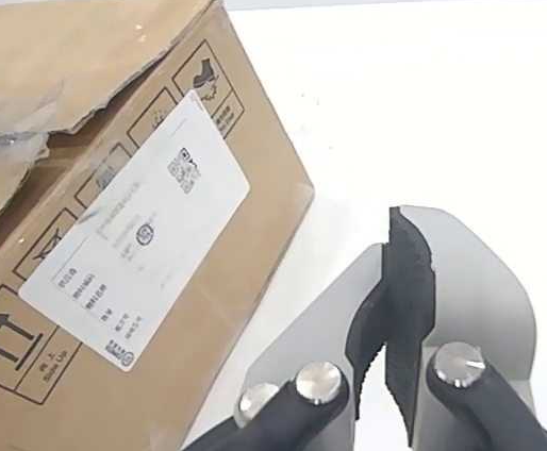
Q: Give me the range from the camera to point 395,80. Round it.
A: approx. 0.45 metres
Q: Give me the range from the camera to point 447,149. Round it.
A: approx. 0.38 metres
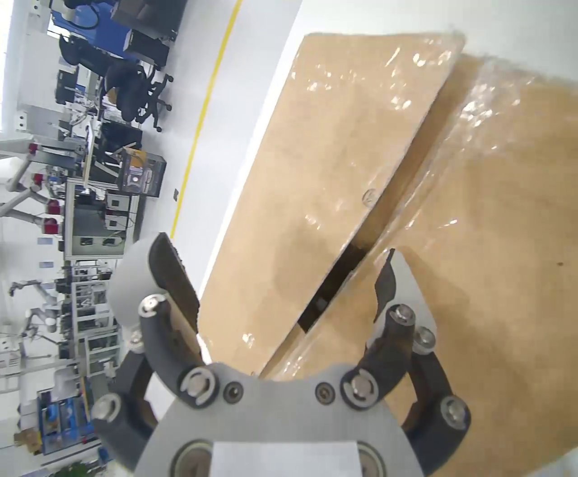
Q: Give me the range from the camera to the box at 343,149. Round it.
A: approx. 0.13 metres
Q: Give me the range from the camera to point 100,222. Round it.
A: approx. 2.86 metres
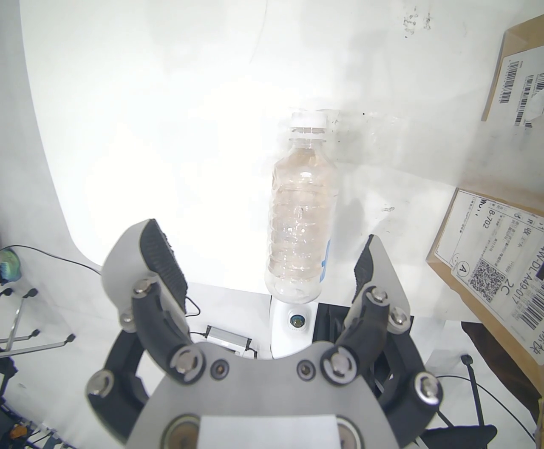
Q: Give me the range from the camera to point 263,112. Round it.
A: approx. 0.20 metres
Q: Give me the range from the camera to the box at 480,263. Round it.
A: approx. 0.16 metres
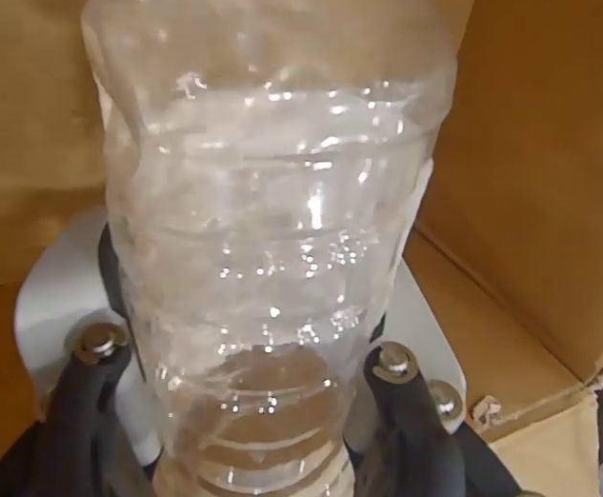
Q: Give me the range from the camera to point 524,268. Round it.
A: approx. 0.25 metres
Q: Give me the range from the camera to point 480,210. Round it.
A: approx. 0.27 metres
